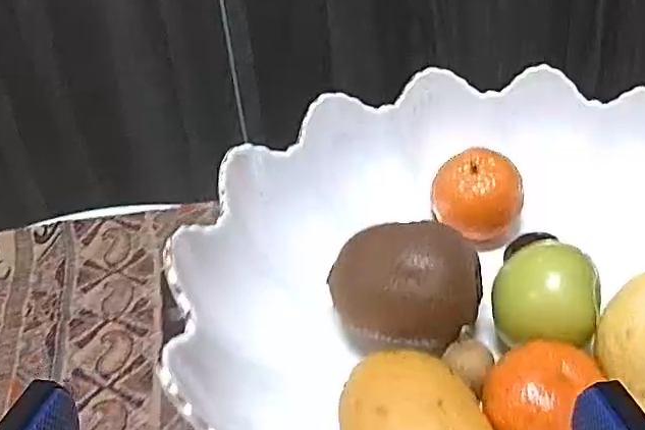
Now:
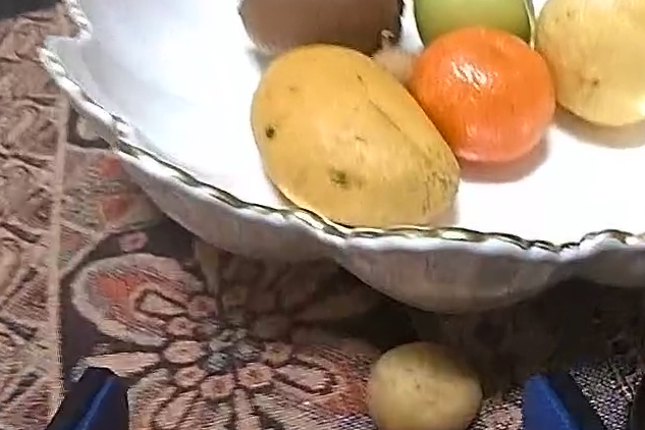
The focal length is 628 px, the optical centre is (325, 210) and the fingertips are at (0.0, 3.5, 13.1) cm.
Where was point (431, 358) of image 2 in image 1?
out of view
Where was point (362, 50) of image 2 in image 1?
[441, 349]
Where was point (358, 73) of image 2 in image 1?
[438, 398]
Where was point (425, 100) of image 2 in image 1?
[494, 418]
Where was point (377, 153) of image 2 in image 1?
out of view
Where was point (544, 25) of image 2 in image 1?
[605, 337]
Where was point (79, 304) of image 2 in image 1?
out of view
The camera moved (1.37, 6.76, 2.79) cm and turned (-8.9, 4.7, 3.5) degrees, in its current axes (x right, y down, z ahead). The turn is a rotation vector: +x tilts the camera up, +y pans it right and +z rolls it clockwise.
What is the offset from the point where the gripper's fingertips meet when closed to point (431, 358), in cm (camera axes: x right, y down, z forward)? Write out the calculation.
Same point in image 1: out of view, so can't triangulate
Estimated depth: about 14.0 cm
Right of the camera = (x - centre x) * depth / focal length = (431 - 325) * 14.0 / 628 = 2.4 cm
Down from the camera = (y - centre y) * depth / focal length = (358 - 210) * 14.0 / 628 = 3.3 cm
From the fingertips = (right, down, depth) - fingertips = (2.4, 3.3, 14.0) - (0.0, 3.5, 13.1) = (2.4, -0.2, 0.9) cm
Between the fingers? maybe
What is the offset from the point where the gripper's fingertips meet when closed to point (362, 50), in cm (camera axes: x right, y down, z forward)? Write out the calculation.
Same point in image 1: (441, 349)
Lens distortion: small
Without the rotation = (441, 349) rotated by (8.9, -4.7, -3.5) degrees = (392, 243)
Shift in y = 243 - 50 = 193 px
Pixels from centre = 243 - 210 = 33 px
Depth = (focal length * move down - pixels from centre * move ahead) / shift = (628 * 6.76 - 33 * 2.79) / 193 = (4245.28 - 92.07) / 193 = 4153.21 / 193 = 21.5 cm
Right of the camera = (x - centre x) * depth / focal length = (362 - 325) * 21.5 / 628 = 1.3 cm
Down from the camera = (y - centre y) * depth / focal length = (50 - 210) * 21.5 / 628 = -5.5 cm
From the fingertips = (right, down, depth) - fingertips = (1.3, -5.5, 21.5) - (0.0, 3.5, 13.1) = (1.3, -9.0, 8.4) cm
Between the fingers? no
